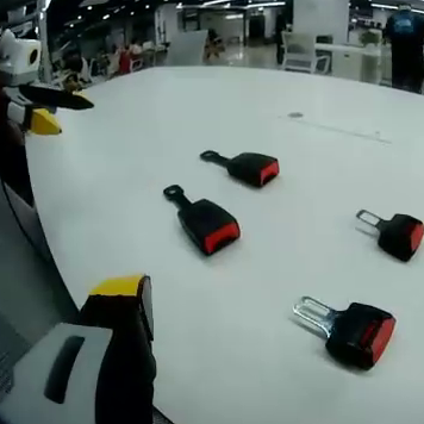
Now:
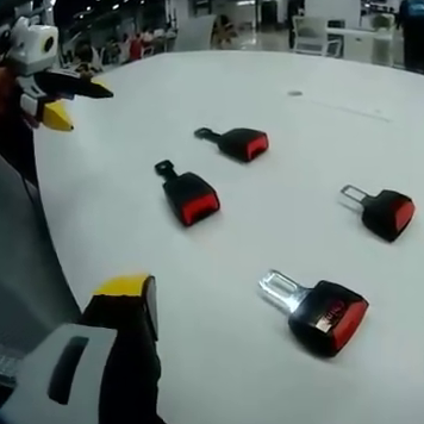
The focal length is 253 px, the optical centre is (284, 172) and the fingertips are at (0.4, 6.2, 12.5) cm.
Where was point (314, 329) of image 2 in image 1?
[352, 347]
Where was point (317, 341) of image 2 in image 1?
[354, 358]
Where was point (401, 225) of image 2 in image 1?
[415, 246]
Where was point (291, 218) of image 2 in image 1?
[311, 244]
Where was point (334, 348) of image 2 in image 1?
[370, 363]
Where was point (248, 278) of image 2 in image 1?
[278, 305]
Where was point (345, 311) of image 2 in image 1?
[379, 328]
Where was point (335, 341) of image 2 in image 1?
[372, 356]
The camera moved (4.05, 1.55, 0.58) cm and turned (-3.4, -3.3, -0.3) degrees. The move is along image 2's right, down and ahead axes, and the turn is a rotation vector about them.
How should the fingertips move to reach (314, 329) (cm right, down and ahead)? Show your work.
Same point in image 1: (352, 347)
Lens distortion: too large to triangulate
Depth by eye ≈ 15.3 cm
Right of the camera ≈ 2.1 cm
Down from the camera ≈ 11.1 cm
From the fingertips = (right, down, depth) - fingertips = (2.1, 11.1, 15.3) - (0.4, 6.2, 12.5) = (1.7, 4.9, 2.8) cm
Would the fingertips close on that exact spot? no
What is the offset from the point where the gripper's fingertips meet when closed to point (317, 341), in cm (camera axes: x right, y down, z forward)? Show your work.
Same point in image 1: (354, 358)
Lens distortion: too large to triangulate
Depth by eye ≈ 15.1 cm
Right of the camera ≈ 2.3 cm
Down from the camera ≈ 12.2 cm
From the fingertips = (right, down, depth) - fingertips = (2.3, 12.2, 15.1) - (0.4, 6.2, 12.5) = (1.9, 6.0, 2.6) cm
Would the fingertips close on that exact spot? no
